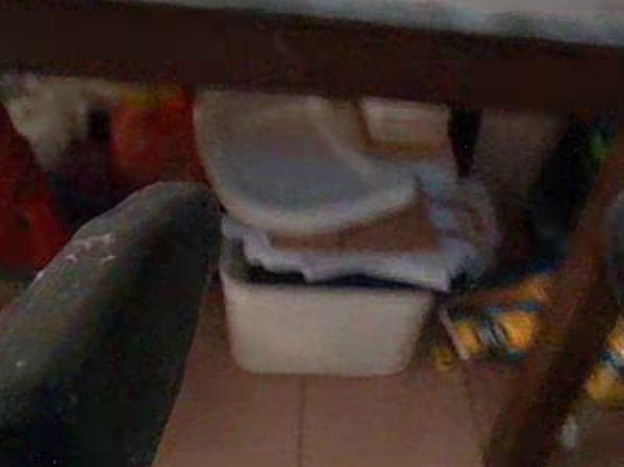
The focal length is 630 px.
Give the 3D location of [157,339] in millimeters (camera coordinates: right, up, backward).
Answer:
(-18, -13, -79)

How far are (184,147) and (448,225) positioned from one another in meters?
0.445

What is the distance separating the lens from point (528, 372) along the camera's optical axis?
29.04 inches

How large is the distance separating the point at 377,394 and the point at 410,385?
5.6cm

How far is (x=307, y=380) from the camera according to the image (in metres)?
0.988

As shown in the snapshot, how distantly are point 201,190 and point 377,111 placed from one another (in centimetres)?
91.1

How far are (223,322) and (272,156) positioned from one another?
294mm

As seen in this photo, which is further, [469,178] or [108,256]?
[469,178]

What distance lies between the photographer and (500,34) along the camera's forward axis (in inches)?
16.62

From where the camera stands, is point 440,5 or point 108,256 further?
point 440,5

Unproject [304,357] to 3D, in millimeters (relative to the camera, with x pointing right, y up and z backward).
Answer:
(-9, -185, -963)

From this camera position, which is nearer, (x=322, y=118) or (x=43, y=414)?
(x=43, y=414)

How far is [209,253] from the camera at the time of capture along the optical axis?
0.103m

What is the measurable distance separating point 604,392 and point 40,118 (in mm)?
917

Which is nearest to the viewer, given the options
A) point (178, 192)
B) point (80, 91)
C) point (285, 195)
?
point (178, 192)

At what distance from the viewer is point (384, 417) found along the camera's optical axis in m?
0.947

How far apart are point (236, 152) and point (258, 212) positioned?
0.463 ft

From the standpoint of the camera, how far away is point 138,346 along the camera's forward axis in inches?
2.93

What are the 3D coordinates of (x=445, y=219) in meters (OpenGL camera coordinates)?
(0.201, 0.021, -0.922)

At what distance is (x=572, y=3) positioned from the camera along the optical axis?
1.438ft

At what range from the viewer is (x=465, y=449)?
91.4 centimetres

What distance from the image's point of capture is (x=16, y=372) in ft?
0.208

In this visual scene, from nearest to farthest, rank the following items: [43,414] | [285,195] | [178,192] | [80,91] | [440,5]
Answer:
[43,414]
[178,192]
[440,5]
[285,195]
[80,91]
